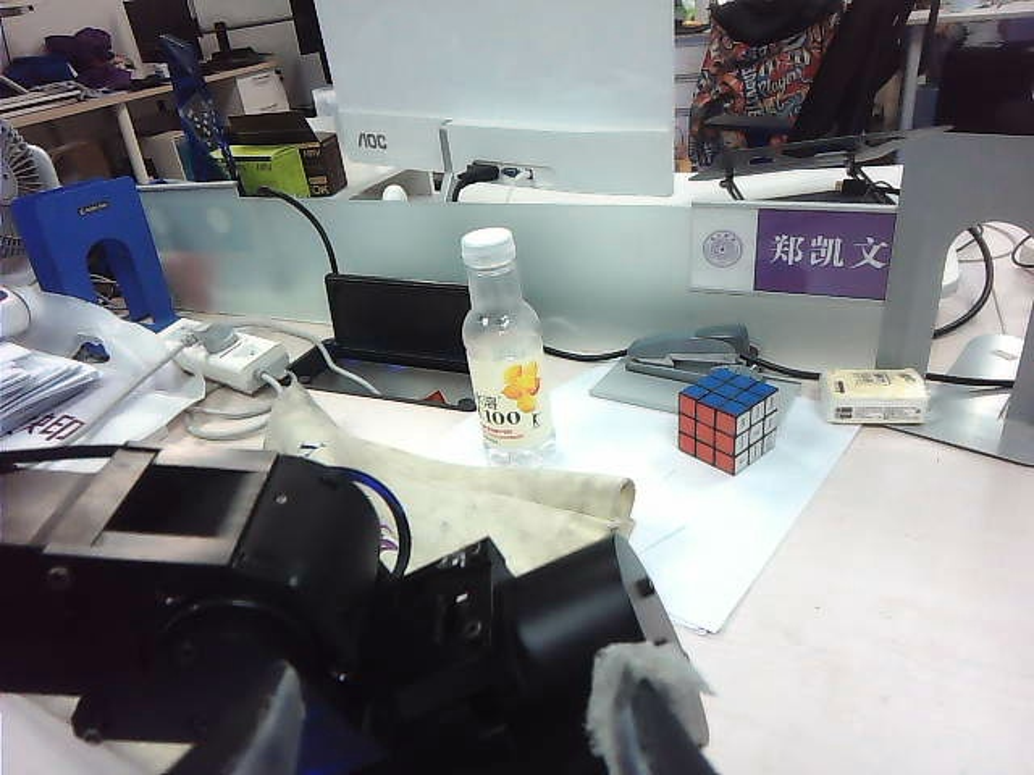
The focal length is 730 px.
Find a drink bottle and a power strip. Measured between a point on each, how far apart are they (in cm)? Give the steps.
Drink bottle: at (503, 347), depth ≈ 58.2 cm
Power strip: at (244, 357), depth ≈ 79.1 cm
Gap in the image plane ≈ 28.4 cm
Depth gap = 79.1 - 58.2 = 20.9 cm
Distance = √(gap in the image plane² + depth gap²) = √(28.4² + 20.9²) = 35.3 cm
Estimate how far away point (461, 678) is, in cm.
18.7
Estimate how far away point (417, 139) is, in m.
1.000
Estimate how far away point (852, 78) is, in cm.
140.3
